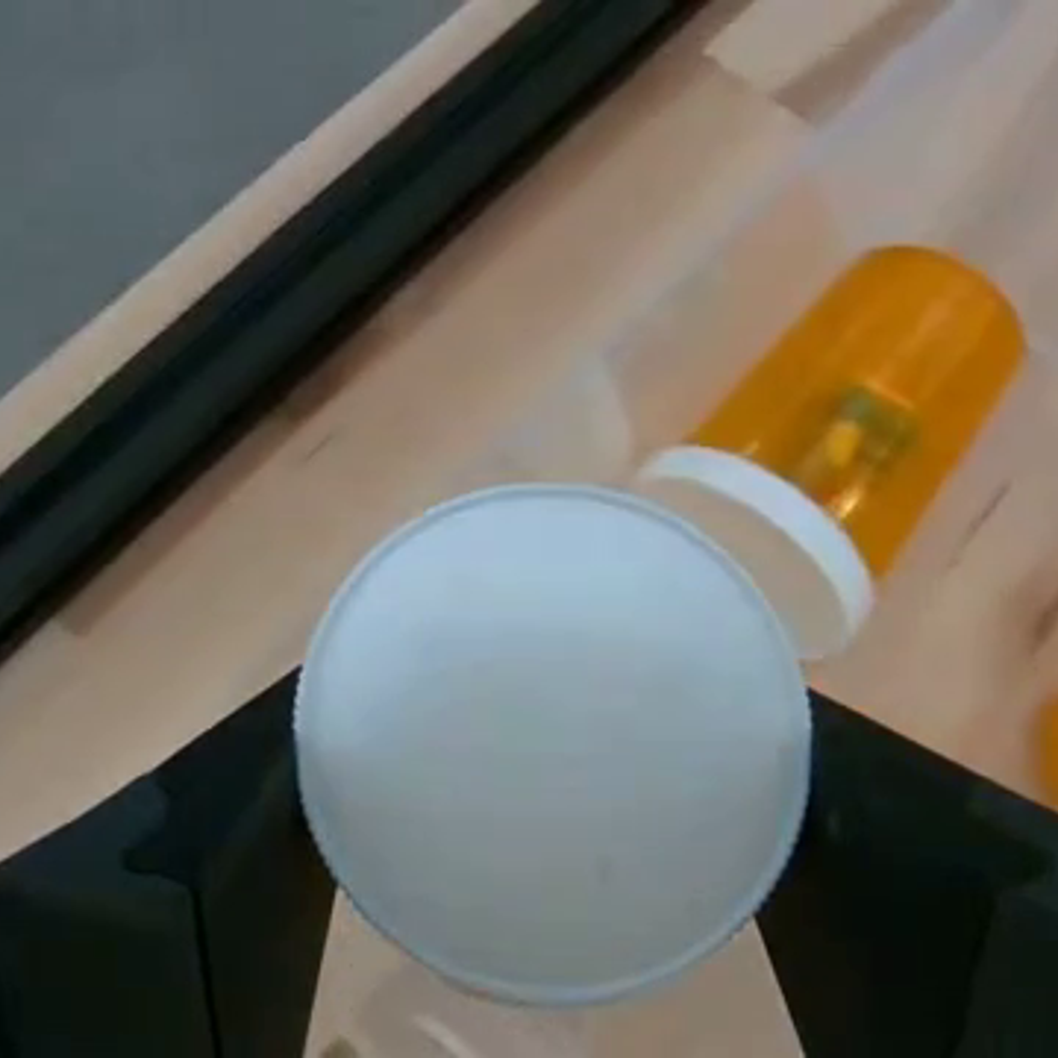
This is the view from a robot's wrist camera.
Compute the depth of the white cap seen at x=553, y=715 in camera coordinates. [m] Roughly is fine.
Approximately 0.08 m.

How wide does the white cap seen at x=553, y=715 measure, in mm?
I'd say 44 mm.

